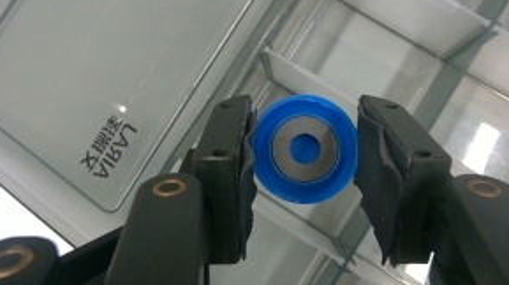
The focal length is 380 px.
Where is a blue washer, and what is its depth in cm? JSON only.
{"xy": [302, 104], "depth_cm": 9.5}
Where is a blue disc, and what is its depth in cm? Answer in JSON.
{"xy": [303, 145], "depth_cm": 9.6}
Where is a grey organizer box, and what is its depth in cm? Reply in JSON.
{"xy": [104, 32], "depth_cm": 18.1}
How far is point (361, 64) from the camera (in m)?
0.17
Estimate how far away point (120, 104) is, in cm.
17.6
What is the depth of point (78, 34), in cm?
18.2
